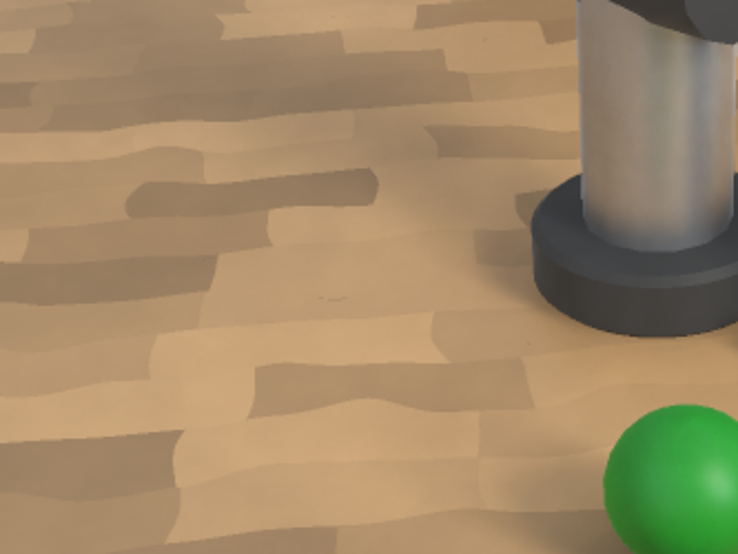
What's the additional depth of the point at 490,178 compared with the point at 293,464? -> ~21.2 cm.
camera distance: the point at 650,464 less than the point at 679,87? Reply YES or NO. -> YES.
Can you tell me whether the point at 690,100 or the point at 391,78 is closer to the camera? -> The point at 690,100.
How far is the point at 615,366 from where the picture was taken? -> ~84.1 cm.
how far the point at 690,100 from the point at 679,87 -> ~1.0 cm.
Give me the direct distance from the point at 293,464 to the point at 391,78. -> ~39.9 cm.
